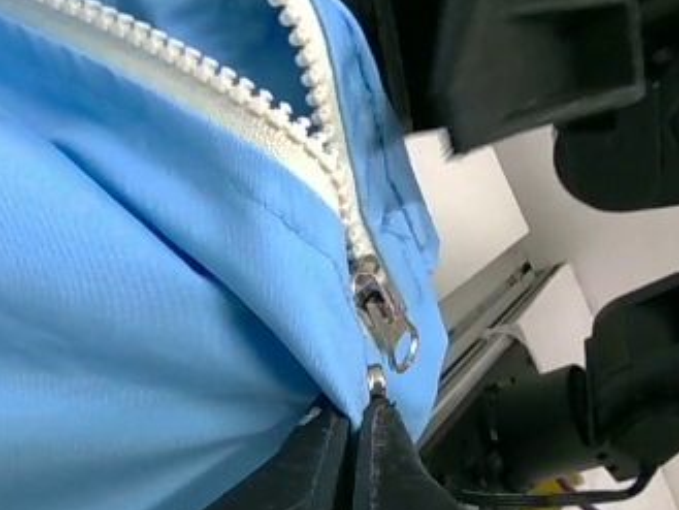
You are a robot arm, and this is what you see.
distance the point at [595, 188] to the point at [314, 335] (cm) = 22
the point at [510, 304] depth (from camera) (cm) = 65
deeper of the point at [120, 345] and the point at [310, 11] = point at [310, 11]
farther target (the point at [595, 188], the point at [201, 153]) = point at [595, 188]
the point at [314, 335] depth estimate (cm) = 13
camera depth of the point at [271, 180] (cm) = 13
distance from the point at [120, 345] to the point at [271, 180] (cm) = 3
